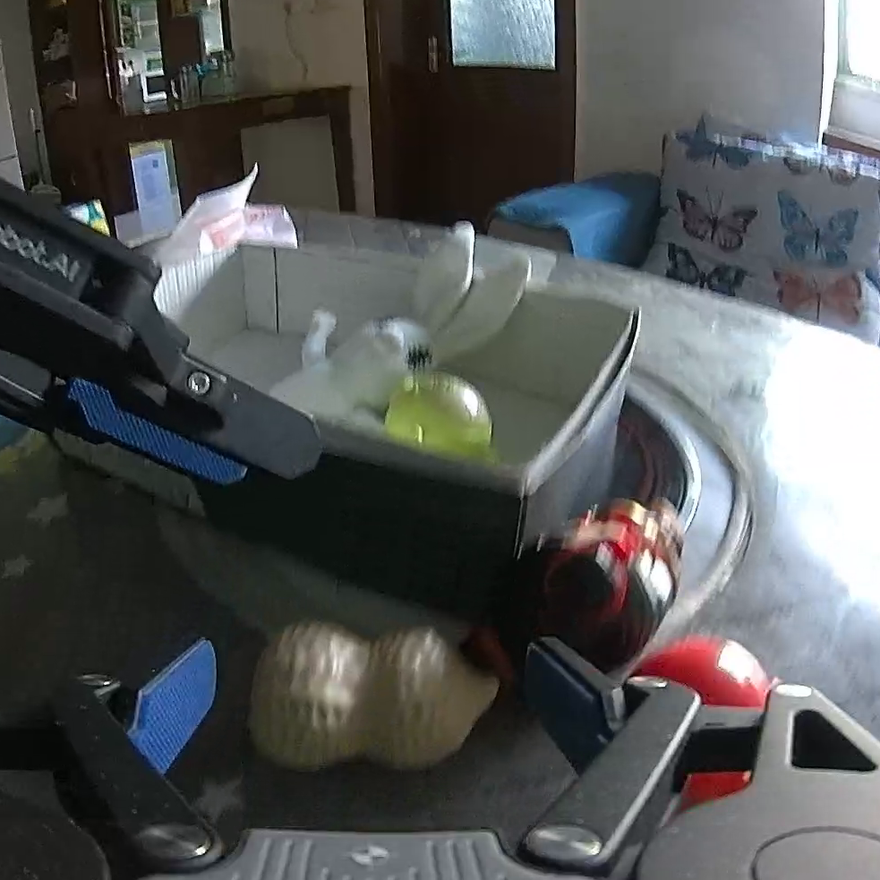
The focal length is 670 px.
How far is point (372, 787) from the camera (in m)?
0.193
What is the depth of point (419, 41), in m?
2.210
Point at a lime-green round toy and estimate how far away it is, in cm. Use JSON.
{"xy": [437, 410], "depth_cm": 28.7}
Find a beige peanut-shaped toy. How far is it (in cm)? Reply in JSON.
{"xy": [332, 696], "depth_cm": 17.7}
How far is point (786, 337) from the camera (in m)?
0.459
